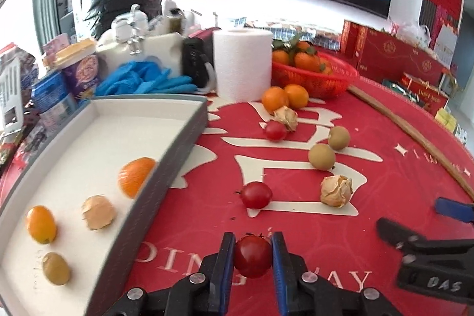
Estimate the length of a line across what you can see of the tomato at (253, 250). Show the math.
True span ≈ 2.5 cm
Edges: (253, 234), (253, 278)
Span in the image = 278 - 234 = 44 px
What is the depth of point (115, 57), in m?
0.23
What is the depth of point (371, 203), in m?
0.17
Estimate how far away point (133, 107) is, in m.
0.23
